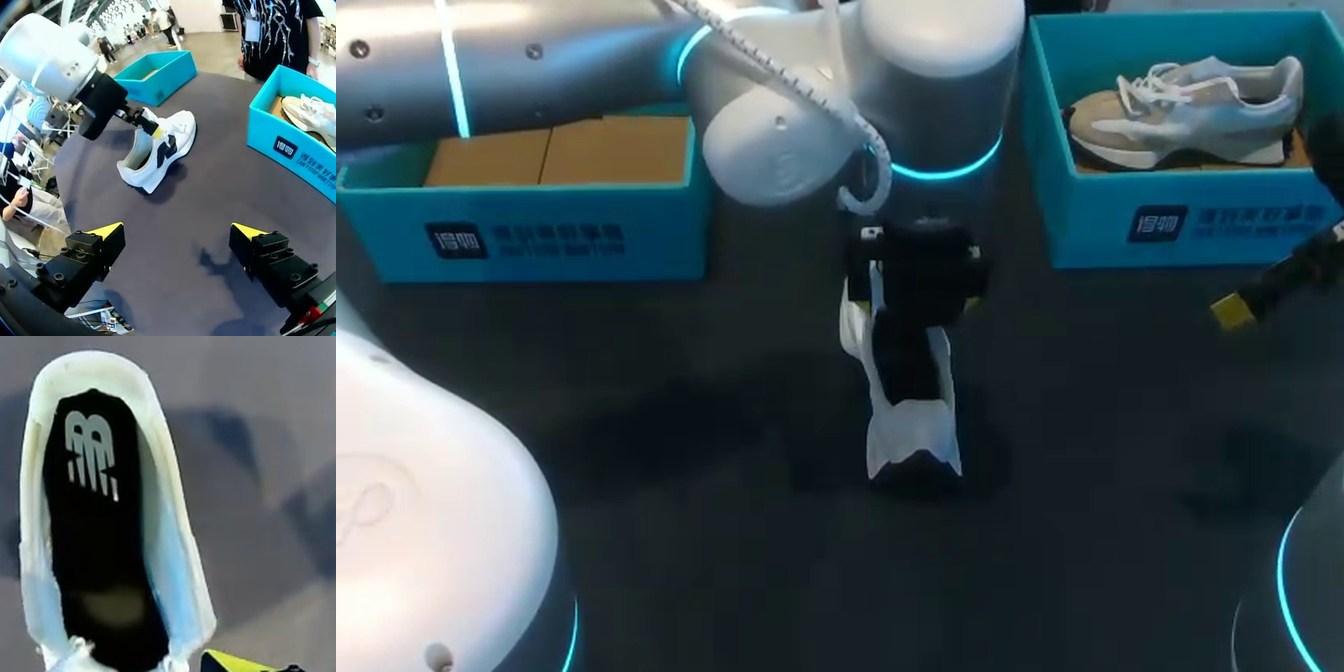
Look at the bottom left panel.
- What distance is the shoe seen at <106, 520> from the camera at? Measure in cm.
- roughly 17.9 cm
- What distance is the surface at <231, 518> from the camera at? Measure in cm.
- roughly 24.1 cm
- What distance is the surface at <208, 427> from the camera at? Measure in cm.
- roughly 22.9 cm
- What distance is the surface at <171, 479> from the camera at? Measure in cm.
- roughly 13.4 cm
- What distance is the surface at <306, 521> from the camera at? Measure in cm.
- roughly 25.9 cm
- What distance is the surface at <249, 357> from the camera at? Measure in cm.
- roughly 23.3 cm
